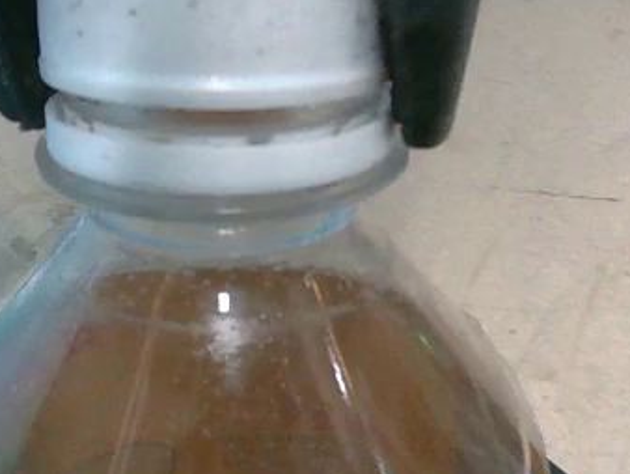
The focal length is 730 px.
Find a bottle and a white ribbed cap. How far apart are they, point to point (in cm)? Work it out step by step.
Bottle: at (228, 433), depth: about 6.1 cm
White ribbed cap: at (232, 6), depth: about 5.5 cm
Difference in the image plane: about 3.4 cm
Depth difference = 6.1 - 5.5 = 0.6 cm
Total distance = sqrt(difference in the image plane^2 + depth difference^2) = sqrt(3.4^2 + 0.6^2) = 3.5 cm
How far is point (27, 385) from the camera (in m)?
0.07
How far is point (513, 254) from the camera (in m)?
0.29
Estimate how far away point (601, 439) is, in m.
0.23
